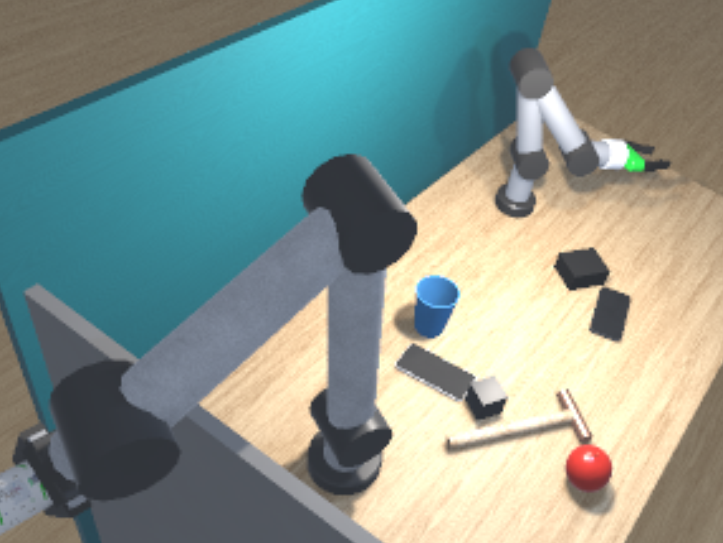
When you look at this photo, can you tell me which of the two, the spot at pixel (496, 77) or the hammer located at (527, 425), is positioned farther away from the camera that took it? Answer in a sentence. It's the spot at pixel (496, 77).
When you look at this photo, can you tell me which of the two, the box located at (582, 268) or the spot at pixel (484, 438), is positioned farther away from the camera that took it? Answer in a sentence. It's the box located at (582, 268).
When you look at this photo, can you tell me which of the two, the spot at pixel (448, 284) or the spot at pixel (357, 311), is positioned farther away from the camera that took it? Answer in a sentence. It's the spot at pixel (448, 284).
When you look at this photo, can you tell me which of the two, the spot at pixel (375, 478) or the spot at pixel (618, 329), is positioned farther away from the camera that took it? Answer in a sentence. It's the spot at pixel (618, 329).
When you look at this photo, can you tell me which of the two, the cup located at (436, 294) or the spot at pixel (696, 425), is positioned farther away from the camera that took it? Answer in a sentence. It's the spot at pixel (696, 425).
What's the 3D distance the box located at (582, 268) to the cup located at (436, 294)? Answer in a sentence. That's roughly 1.2 ft.
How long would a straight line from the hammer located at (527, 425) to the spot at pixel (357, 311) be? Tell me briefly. 1.8 ft or so.
